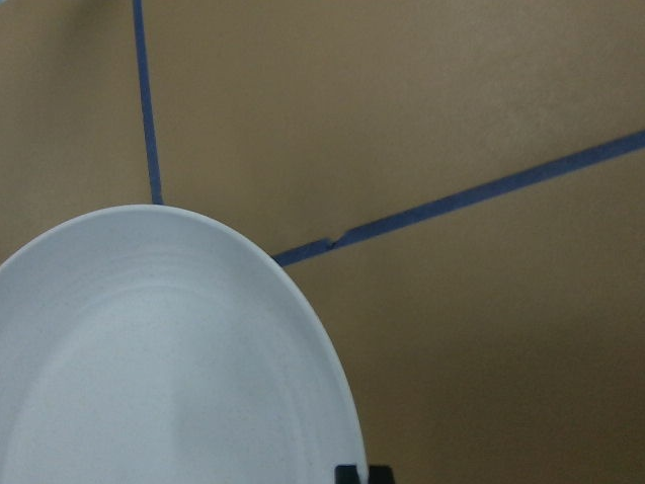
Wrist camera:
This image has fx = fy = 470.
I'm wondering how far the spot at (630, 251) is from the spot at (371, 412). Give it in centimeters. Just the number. 16.3
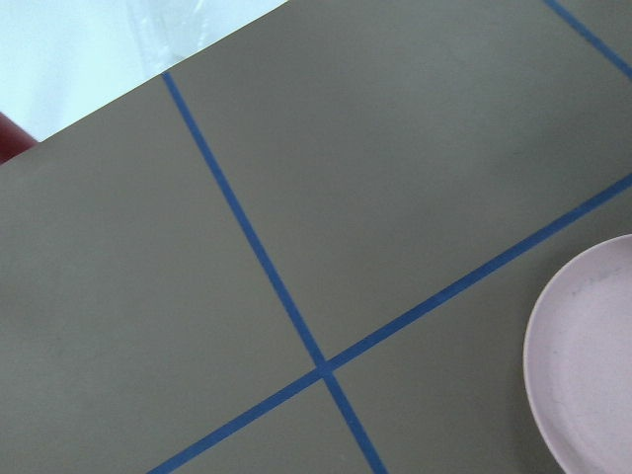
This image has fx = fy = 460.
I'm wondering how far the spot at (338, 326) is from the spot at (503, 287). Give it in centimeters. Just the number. 14.9
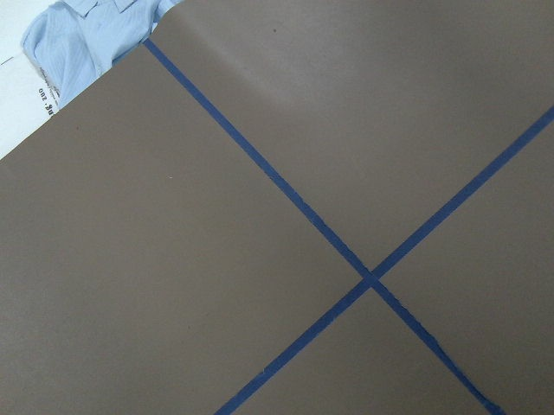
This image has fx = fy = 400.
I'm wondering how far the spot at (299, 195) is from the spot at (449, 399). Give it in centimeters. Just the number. 22.7
